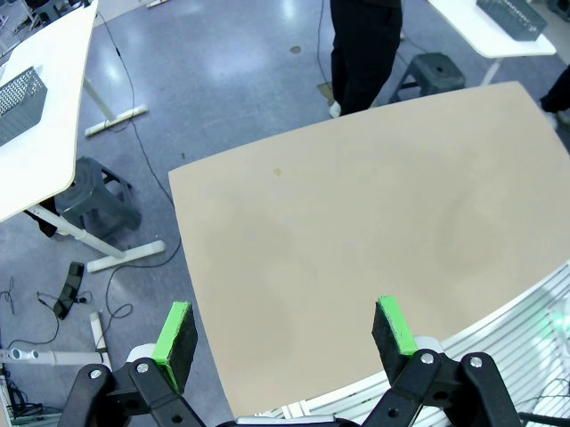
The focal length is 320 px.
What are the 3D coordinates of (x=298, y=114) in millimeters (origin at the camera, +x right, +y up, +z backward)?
(88, 639, -1907)

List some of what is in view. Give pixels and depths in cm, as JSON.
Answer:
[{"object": "beige table", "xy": [356, 232], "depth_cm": 70.0}]

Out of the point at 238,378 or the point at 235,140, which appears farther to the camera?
the point at 235,140

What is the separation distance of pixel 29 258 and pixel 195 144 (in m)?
1.372

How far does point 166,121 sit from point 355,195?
1.641 metres

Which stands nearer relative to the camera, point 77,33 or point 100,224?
point 77,33

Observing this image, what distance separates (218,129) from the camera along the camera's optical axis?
1.899 metres

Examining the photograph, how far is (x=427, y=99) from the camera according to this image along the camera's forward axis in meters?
0.832

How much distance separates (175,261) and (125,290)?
13.05 inches

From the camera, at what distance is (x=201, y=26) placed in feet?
7.554

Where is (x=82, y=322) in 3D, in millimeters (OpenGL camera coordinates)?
(-1139, -585, -1510)

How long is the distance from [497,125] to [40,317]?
2434 millimetres

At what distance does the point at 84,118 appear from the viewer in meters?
2.032

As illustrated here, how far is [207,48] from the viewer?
2186 millimetres

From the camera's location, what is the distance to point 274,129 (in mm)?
1876

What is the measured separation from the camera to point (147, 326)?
4.919ft

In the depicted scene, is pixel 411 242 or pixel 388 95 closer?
pixel 411 242

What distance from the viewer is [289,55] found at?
6.897 ft
